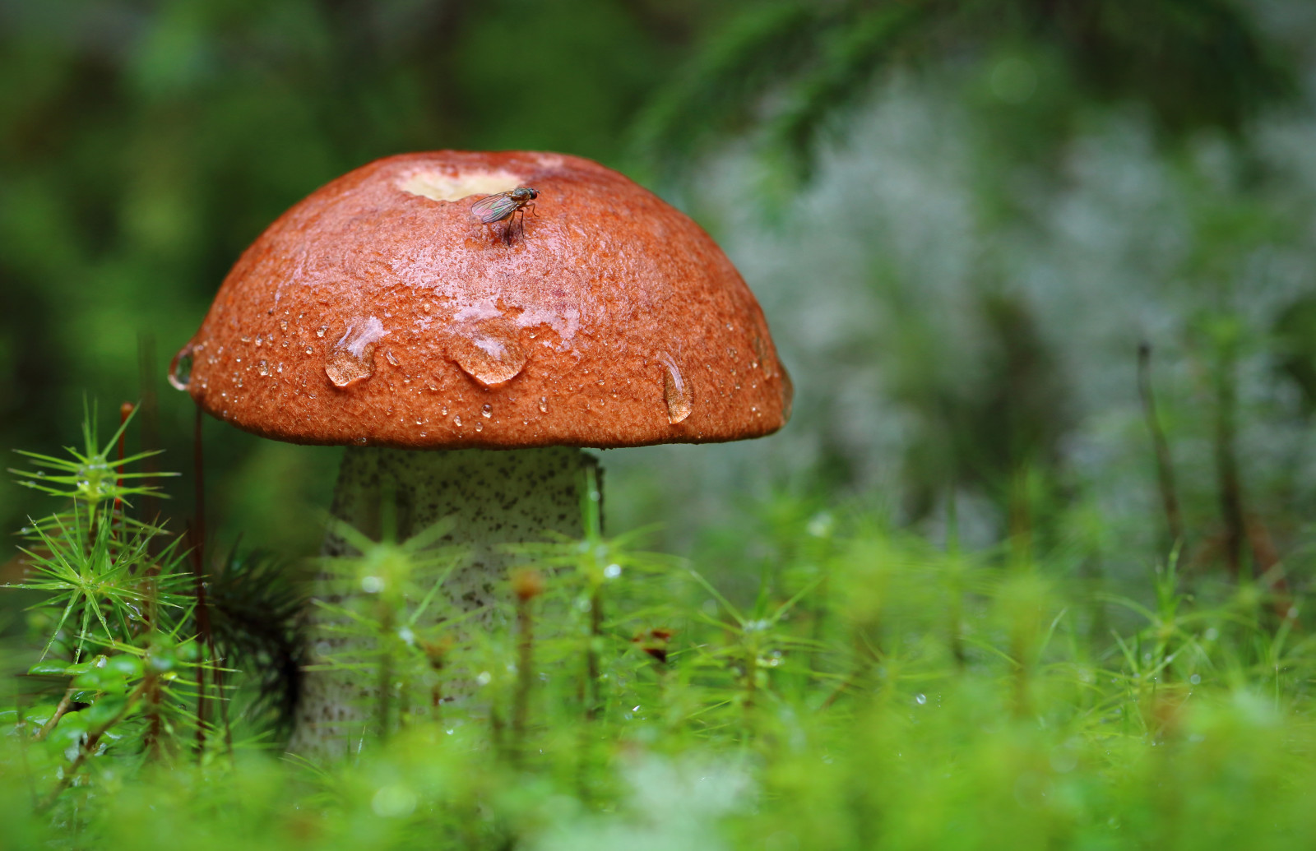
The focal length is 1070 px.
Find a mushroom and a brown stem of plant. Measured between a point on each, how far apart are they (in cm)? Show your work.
Mushroom: pixel (482, 351), depth ≈ 10.9 cm
Brown stem of plant: pixel (201, 576), depth ≈ 10.9 cm
Offset across the image ≈ 3.7 cm
Depth offset = 10.9 - 10.9 = 0.0 cm
Total distance = √(offset across the image² + depth offset²) = √(3.7² + 0.0²) = 3.7 cm
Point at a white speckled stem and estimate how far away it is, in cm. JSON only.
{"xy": [420, 504], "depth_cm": 12.8}
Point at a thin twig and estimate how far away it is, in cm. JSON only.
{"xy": [1160, 447], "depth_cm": 16.3}
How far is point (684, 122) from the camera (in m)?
0.19
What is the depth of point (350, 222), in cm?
11.7
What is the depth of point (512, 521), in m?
0.13
